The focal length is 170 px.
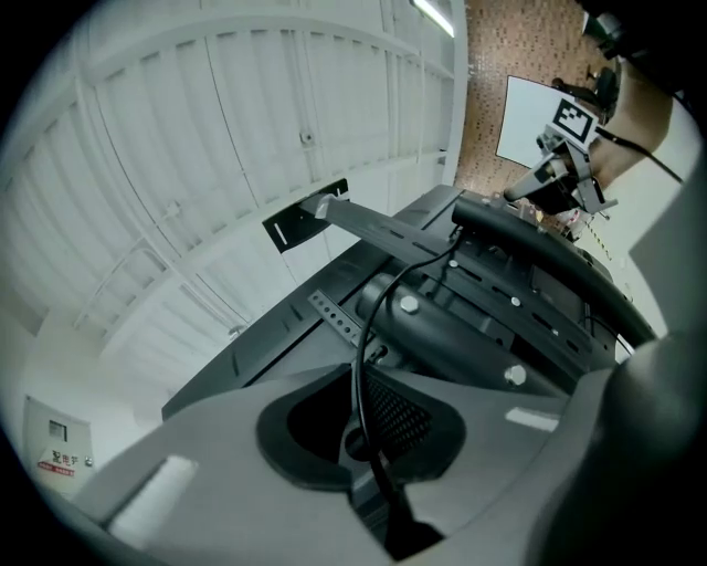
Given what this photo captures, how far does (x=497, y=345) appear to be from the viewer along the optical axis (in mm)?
94

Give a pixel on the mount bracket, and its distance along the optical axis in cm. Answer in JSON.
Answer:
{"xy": [380, 227], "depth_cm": 25.6}

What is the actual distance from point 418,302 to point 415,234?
0.150 meters

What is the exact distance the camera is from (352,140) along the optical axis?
1.445 m

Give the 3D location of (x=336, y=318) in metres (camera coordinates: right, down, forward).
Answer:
(-0.024, 0.053, 0.240)

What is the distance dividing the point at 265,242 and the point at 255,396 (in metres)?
1.643

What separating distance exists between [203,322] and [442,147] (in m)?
4.707

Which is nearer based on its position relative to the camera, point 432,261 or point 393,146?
point 432,261

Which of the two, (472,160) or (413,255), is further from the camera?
(472,160)

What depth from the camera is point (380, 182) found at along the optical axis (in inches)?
81.29

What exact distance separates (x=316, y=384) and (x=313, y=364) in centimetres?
17.5

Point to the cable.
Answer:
(362, 369)

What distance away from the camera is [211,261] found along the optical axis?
41.15 inches

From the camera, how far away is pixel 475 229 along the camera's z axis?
21.2 cm

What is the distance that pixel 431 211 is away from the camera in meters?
0.432

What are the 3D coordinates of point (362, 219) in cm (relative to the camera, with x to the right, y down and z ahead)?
(1.7, -10.9, 27.5)

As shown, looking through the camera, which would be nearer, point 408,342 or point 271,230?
point 408,342

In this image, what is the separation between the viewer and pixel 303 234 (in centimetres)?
43.6

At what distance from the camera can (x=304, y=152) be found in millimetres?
1213
